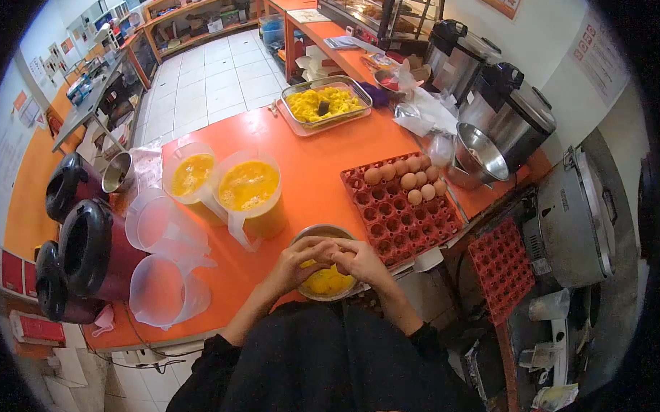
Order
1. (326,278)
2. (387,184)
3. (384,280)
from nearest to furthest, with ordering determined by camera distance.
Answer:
1. (384,280)
2. (326,278)
3. (387,184)

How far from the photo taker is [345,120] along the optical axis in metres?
0.734

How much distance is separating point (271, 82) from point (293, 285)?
228.6cm

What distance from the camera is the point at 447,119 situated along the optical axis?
0.739 m

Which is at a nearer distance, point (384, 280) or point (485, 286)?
point (384, 280)

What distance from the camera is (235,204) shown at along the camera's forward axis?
0.387 metres

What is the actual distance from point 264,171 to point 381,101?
2.006 ft

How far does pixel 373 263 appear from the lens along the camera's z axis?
384mm

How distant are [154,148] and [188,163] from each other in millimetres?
410

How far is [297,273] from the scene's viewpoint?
1.283ft

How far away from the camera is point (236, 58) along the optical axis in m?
2.307

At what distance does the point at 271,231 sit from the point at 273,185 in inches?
5.92

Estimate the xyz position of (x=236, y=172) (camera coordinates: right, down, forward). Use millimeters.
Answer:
(-185, -67, 409)

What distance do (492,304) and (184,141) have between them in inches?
56.94

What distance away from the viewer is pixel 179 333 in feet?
1.389

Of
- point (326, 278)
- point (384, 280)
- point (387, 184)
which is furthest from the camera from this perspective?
point (387, 184)

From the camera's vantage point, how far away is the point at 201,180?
0.408m

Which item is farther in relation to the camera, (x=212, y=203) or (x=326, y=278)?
(x=326, y=278)

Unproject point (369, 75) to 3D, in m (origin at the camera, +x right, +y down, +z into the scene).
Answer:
(0.203, -0.640, 0.938)

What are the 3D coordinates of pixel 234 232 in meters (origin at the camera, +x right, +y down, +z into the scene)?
(-0.163, 0.045, 0.354)

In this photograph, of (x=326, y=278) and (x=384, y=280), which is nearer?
(x=384, y=280)

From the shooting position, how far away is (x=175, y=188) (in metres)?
0.379

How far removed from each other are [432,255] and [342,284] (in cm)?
28.7
